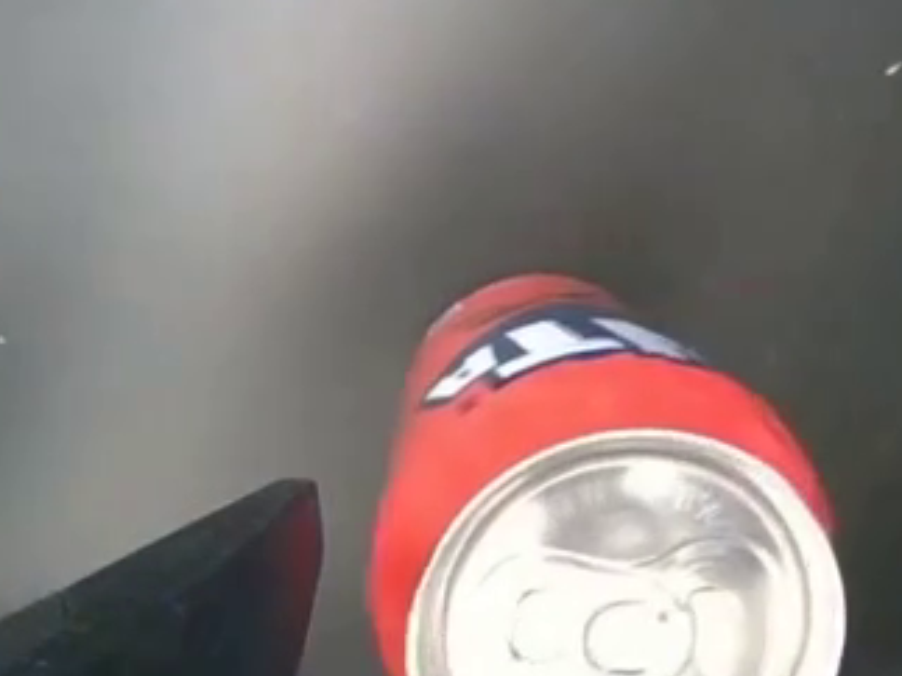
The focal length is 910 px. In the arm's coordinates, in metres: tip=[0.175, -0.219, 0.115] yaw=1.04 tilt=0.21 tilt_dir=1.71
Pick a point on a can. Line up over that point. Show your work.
Can: pixel (610, 582)
Going straight down, the gripper lands at: (630, 522)
Offset right in the picture ~ -0.004 m
Offset up in the picture ~ -0.003 m
Picture right, in the arm's axes = (cos(yaw), sin(yaw)) = (cos(1.04), sin(1.04)) = (0.506, 0.862)
Picture up, in the arm's axes = (-sin(yaw), cos(yaw)) = (-0.862, 0.506)
Move = offset right * picture right + offset up * picture up = -0.004 * (0.506, 0.862) + (-0.003) * (-0.862, 0.506) = (0.001, -0.005) m
Target = tip + move = (0.175, -0.219) + (0.001, -0.005) = (0.176, -0.224) m
Length of the move = sqrt(0.001**2 + (-0.005)**2) = 0.005 m
Lined up already (within 0.02 m)? 0.005 < 0.02, so yes
